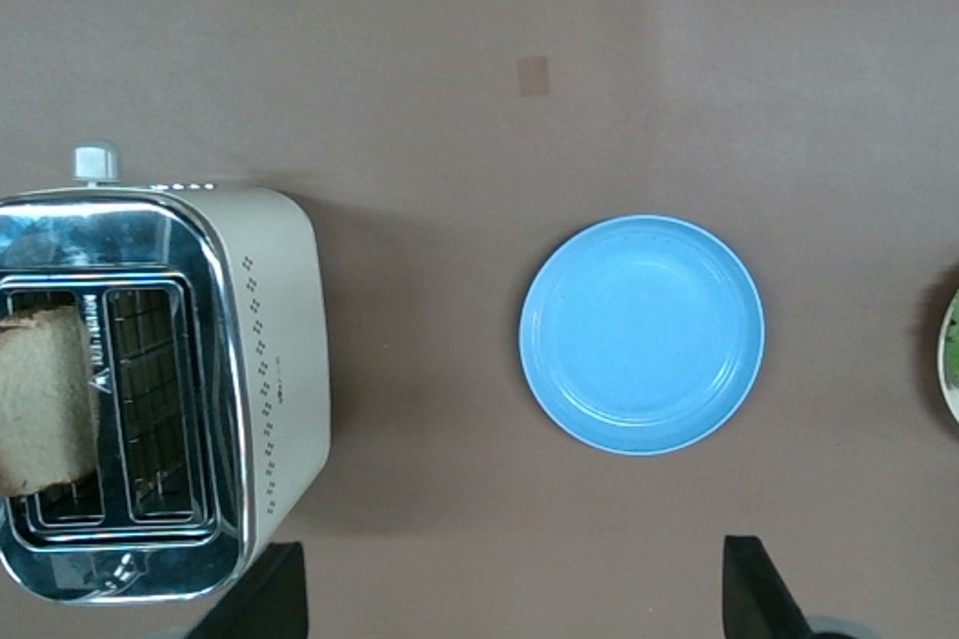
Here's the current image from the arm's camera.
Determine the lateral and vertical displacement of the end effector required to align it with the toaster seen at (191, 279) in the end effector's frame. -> left 199 mm, up 47 mm
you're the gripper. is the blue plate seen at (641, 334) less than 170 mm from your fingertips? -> nope
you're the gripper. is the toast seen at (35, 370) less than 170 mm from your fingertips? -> nope
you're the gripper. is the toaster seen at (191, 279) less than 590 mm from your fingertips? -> yep
